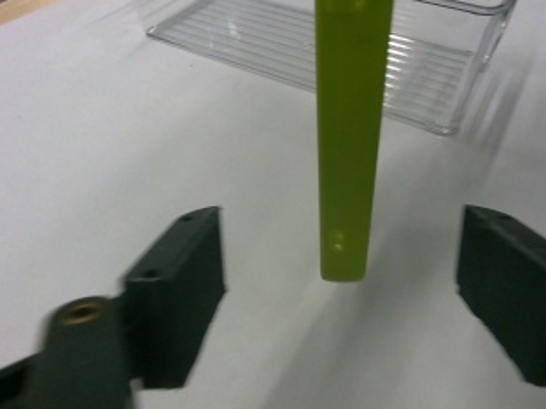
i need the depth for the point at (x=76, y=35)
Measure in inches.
around 12.5 inches

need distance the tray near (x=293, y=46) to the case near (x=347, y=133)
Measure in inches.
around 9.5 inches

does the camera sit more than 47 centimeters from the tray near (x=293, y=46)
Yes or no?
no

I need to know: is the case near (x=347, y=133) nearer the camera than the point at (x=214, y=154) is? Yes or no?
yes

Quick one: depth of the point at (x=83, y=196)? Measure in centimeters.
around 21.4 centimeters

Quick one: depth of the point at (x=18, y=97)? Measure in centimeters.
around 27.1 centimeters

